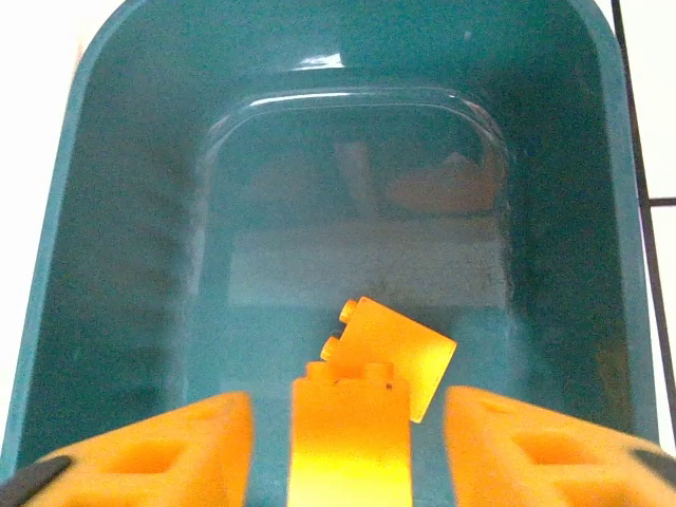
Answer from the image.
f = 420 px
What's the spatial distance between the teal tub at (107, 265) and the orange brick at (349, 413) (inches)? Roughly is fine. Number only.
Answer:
4
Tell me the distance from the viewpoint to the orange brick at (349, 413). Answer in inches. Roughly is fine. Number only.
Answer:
5
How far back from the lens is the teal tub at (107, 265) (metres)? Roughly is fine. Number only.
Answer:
0.14
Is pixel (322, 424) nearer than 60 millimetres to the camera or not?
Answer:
No.
